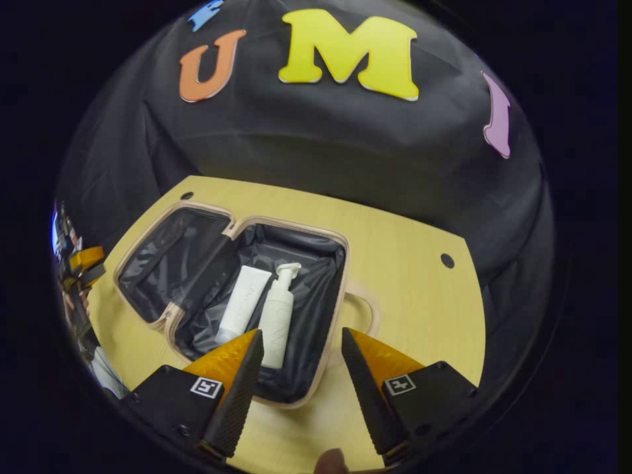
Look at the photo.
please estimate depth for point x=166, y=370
2.5 inches.
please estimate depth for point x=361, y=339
4.8 inches.
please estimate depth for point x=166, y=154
22.5 inches.
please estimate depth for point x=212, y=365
3.3 inches.
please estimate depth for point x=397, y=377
2.8 inches.
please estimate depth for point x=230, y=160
26.0 inches.
